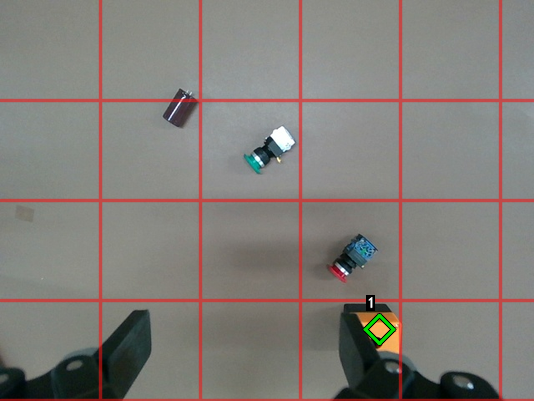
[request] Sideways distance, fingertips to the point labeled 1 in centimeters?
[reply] 18.9 to the right
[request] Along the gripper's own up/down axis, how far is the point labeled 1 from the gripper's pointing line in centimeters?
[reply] 17.9 down
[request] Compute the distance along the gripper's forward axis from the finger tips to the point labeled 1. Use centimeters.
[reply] 32.3
